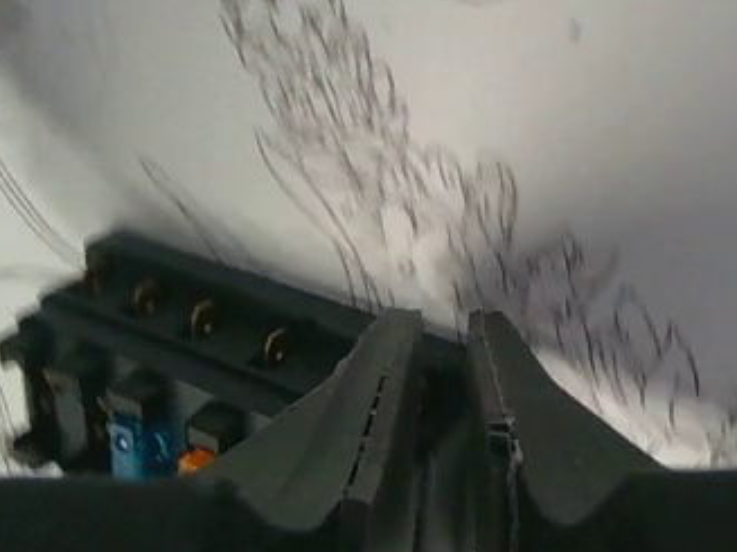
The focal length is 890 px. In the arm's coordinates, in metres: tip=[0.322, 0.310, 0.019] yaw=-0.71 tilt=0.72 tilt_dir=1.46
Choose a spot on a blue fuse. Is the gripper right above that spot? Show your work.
Blue fuse: pixel (140, 429)
Going straight down, the gripper lands at: (452, 304)
Error right in the image ≈ -0.050 m
Error up in the image ≈ -0.023 m
Image right, in the arm's axes = (cos(yaw), sin(yaw)) = (cos(-0.71), sin(-0.71)) = (0.758, -0.652)
Image up, in the arm's axes = (-sin(yaw), cos(yaw)) = (0.652, 0.758)
Move = error right · image right + error up · image up = -0.050 · (0.758, -0.652) + (-0.023) · (0.652, 0.758) = (-0.053, 0.015) m
New position = tip + move = (0.322, 0.310) + (-0.053, 0.015) = (0.269, 0.325) m
Distance to move = √((-0.053)² + 0.015²) = 0.055 m
Lined up (within 0.02 m)? 0.055 ≥ 0.02, so no
